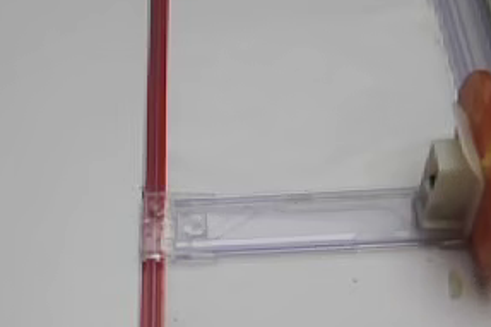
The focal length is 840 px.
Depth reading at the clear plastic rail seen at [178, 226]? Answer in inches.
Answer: 16.1 in
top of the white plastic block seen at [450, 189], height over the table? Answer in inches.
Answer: 1.8 in
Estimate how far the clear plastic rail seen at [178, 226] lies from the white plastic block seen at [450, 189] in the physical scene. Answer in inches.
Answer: 5.0 in
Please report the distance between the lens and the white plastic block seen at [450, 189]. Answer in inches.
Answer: 14.6 in
